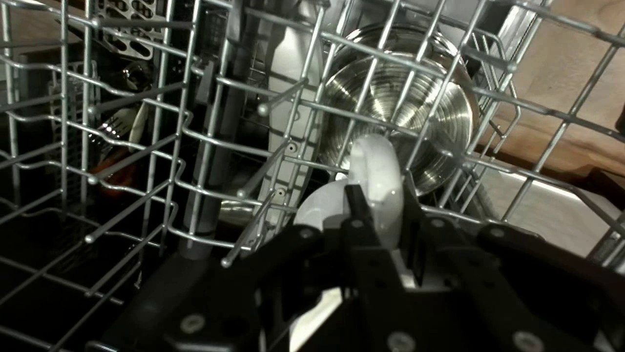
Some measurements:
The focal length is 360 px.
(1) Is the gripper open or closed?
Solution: Closed around a white object
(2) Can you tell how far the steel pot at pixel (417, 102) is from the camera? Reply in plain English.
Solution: It's roughly 418mm from the lens.
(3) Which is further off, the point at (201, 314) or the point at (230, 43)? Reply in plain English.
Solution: The point at (230, 43) is deeper.
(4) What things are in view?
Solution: A wire dishwasher rack, a round shiny metal vessel, a white object at the gripper, some cutlery and black gripper fingers are in view.
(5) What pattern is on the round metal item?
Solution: It has fine concentric rings on its shiny surface.
